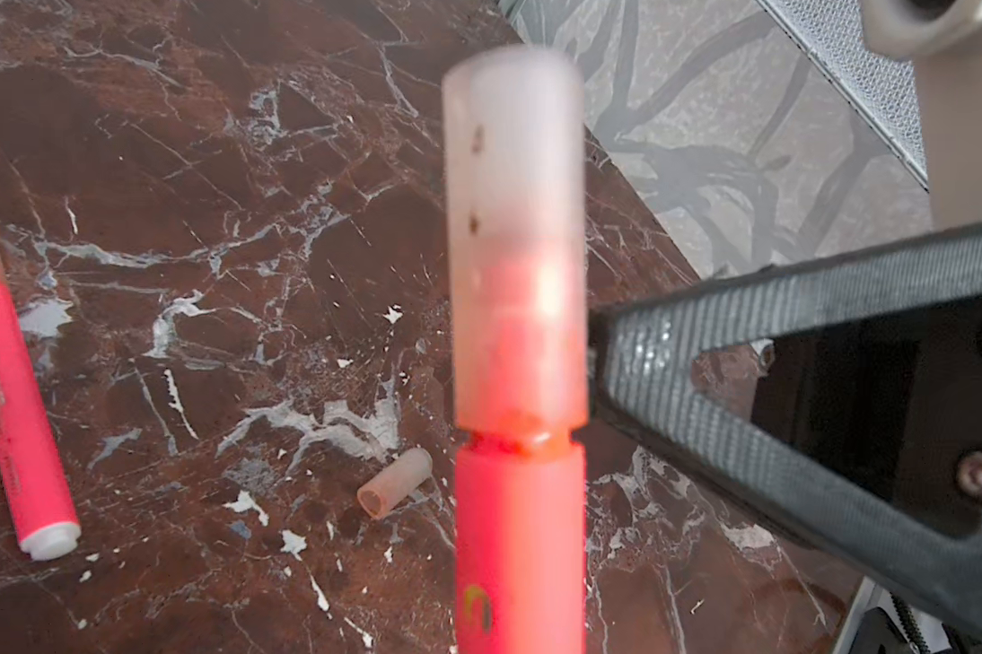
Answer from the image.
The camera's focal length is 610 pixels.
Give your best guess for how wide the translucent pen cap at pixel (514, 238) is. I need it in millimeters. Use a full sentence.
Measured across, the translucent pen cap at pixel (514, 238) comes to 14 millimeters.
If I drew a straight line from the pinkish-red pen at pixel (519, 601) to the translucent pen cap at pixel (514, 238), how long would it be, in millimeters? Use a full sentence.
The estimated distance from the translucent pen cap at pixel (514, 238) to the pinkish-red pen at pixel (519, 601) is 34 millimeters.
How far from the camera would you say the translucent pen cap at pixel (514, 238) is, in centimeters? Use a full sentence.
Along the camera's viewing axis, the translucent pen cap at pixel (514, 238) is 5.9 centimeters out.
